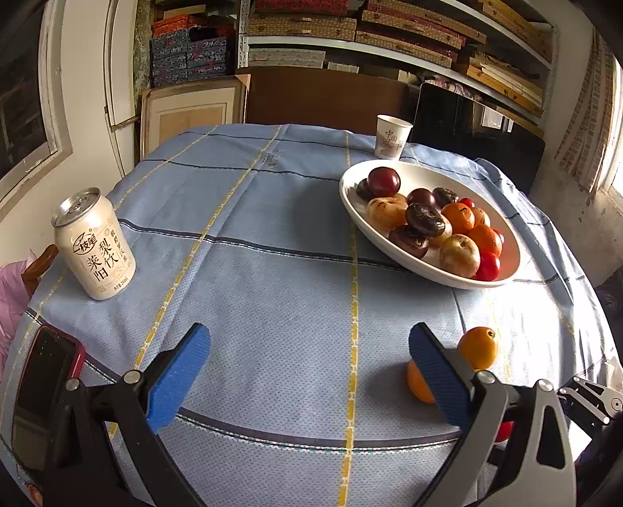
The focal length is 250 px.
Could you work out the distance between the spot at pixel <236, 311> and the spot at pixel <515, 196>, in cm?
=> About 65.4 centimeters.
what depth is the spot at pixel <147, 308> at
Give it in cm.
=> About 17.4 centimeters.
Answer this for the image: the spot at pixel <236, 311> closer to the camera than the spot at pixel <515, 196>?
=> Yes.
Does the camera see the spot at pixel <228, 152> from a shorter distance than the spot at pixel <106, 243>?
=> No.
